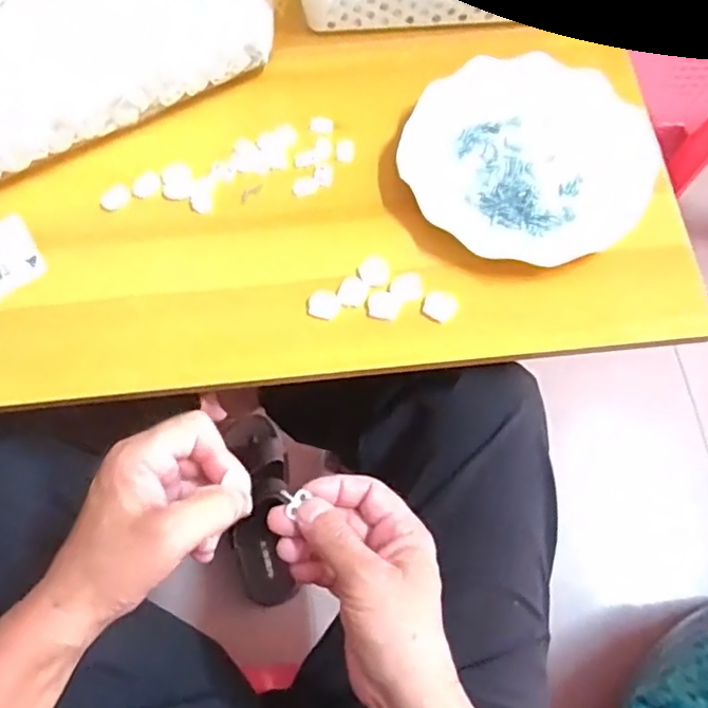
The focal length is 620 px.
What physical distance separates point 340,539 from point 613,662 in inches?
25.62

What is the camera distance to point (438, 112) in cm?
49.1

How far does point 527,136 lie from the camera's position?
1.622 ft

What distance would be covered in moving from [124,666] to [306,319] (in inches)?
11.67

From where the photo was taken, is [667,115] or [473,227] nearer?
[473,227]

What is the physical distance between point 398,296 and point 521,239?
0.10m

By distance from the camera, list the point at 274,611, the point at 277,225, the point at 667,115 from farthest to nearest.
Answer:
the point at 274,611 → the point at 667,115 → the point at 277,225

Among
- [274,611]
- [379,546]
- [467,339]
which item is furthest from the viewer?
[274,611]

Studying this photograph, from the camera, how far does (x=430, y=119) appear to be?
1.607ft

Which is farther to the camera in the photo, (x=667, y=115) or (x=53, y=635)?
(x=667, y=115)

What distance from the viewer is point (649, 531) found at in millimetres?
1018

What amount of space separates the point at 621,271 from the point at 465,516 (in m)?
0.21

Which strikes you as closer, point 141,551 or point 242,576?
point 141,551

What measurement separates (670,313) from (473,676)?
283 mm

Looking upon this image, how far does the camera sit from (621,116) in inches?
19.18

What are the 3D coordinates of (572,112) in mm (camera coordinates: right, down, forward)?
(175, -194, 495)

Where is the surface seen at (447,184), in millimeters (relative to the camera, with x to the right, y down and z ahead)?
(72, -130, 475)

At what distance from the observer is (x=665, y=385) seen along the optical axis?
102.5 centimetres

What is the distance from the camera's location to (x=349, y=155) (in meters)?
0.49

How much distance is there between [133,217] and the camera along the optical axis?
48.3 centimetres

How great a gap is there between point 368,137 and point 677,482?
801mm

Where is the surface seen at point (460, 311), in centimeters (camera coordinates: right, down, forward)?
(7.6, -3.1, 44.3)

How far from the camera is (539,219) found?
1.515 ft
